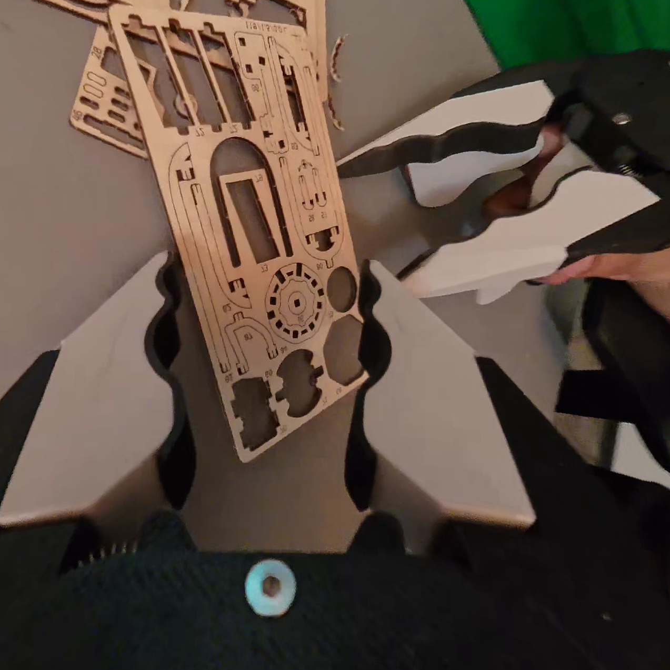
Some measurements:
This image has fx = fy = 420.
From the camera's viewpoint, the closer of the small laser-cut wooden parts sheet at column 196, row 226 and pixel column 159, row 607 is pixel column 159, row 607.
The photo places pixel column 616, row 155 at a depth of 0.18m.
In camera coordinates, pixel column 596, row 304 has a depth of 0.33m.
The actual distance between pixel column 128, row 260 and the small laser-cut wooden parts sheet at column 196, row 226 is close to 0.03m.
The nearer to the camera, of pixel column 128, row 260 and pixel column 362, row 162, is pixel column 128, row 260.
